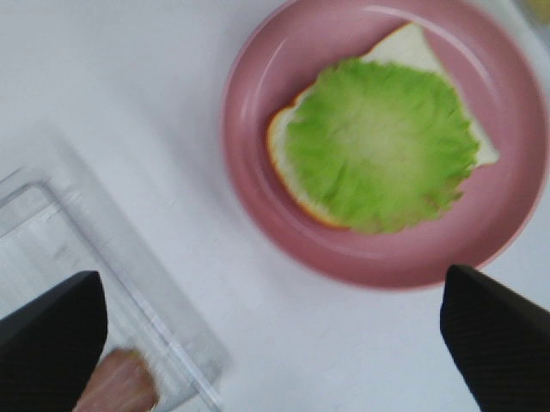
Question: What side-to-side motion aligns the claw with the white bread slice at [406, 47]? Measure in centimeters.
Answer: Right: 8.8 cm

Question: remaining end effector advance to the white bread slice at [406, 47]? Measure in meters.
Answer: 0.184 m

